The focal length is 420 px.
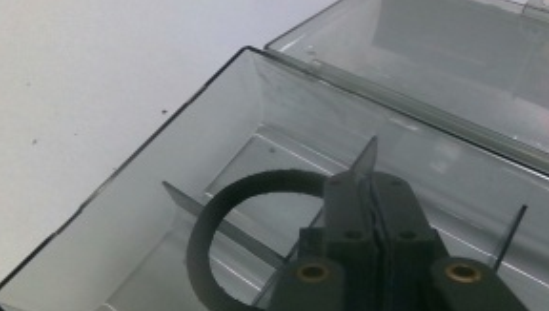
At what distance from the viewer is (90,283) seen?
0.159 meters

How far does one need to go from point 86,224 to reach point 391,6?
192 mm

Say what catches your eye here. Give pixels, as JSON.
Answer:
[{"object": "black ring", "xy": [216, 218]}, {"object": "smoky clear compartment box", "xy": [113, 229]}]

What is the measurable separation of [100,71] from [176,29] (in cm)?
5.0

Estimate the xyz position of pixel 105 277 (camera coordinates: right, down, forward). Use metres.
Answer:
(-0.064, 0.047, 0.164)

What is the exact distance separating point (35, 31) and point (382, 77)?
221mm

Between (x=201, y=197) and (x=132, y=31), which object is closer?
(x=201, y=197)

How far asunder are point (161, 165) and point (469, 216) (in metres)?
0.120

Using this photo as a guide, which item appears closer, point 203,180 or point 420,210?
point 420,210

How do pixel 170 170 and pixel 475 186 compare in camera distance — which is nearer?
pixel 475 186

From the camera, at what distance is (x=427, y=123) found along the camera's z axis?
14.1cm

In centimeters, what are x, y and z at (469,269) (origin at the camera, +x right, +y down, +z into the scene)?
(3.3, 1.9, 6.5)

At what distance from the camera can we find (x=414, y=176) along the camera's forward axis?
0.163 meters

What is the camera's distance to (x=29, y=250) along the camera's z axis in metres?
0.191

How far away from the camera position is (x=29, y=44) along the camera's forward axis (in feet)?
0.912

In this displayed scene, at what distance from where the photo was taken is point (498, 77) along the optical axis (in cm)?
19.3

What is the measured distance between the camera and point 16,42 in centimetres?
28.1

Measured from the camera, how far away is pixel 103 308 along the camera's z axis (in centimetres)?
16.7
